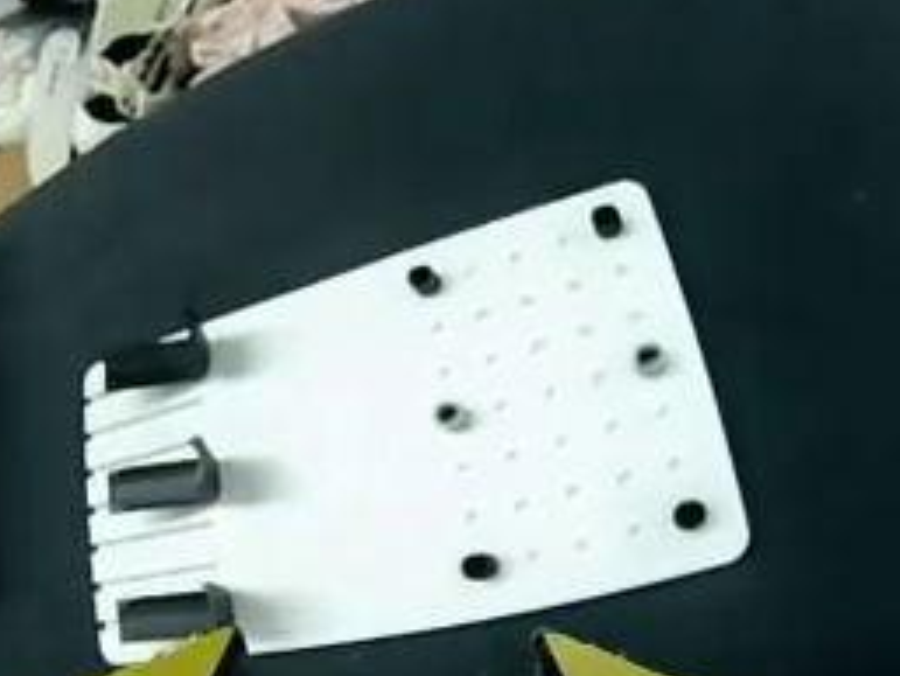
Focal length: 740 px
<question>What does the white peg board measure across (inches)? Digits only.</question>
<answer>6.1</answer>
<question>Compute the depth of the white peg board in camera coordinates. Use inches. Digits only.</question>
<answer>11.8</answer>
